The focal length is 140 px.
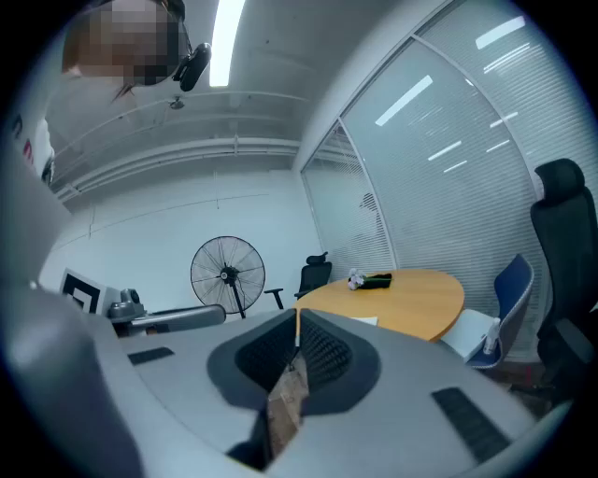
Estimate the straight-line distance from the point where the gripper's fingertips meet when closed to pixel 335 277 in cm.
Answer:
195.5

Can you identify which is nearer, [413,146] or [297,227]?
[413,146]

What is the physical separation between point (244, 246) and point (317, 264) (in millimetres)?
934

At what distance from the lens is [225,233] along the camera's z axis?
6.232 ft

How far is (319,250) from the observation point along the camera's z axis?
2208 mm

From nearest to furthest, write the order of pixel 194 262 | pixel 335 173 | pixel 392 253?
pixel 392 253
pixel 194 262
pixel 335 173

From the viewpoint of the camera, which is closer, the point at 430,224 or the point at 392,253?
the point at 430,224

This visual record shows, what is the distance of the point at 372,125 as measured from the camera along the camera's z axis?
0.974 meters

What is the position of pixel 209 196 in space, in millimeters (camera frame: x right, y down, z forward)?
(-1417, -654, 1930)

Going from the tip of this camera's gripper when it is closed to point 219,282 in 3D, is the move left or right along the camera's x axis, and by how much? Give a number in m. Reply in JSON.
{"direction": "left", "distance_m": 0.822}

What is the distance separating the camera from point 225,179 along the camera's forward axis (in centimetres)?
206.7

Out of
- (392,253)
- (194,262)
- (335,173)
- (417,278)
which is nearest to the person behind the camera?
(417,278)

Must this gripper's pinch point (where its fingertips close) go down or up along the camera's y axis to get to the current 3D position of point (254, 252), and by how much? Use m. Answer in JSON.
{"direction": "down", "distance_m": 0.102}

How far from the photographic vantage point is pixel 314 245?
2.221 m

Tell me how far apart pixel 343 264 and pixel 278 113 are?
2.755 m

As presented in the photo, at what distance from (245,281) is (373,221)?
141.8 centimetres

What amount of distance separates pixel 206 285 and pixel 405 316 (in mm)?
1573

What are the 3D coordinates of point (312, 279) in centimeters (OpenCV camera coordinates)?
(15.8, 52.8, 173.0)

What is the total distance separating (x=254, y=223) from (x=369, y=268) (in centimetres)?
166.4

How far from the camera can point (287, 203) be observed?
2281mm

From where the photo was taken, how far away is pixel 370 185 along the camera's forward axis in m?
1.152

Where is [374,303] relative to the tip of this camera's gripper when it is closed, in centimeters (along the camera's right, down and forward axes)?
(37.8, 27.7, 50.9)

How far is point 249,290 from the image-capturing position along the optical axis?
1.384 metres

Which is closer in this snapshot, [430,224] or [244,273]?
[430,224]

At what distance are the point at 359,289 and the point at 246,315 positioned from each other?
1.627 metres

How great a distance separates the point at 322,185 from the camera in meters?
1.852

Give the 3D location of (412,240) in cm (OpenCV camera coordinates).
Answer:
(87.0, 1.8, 91.3)
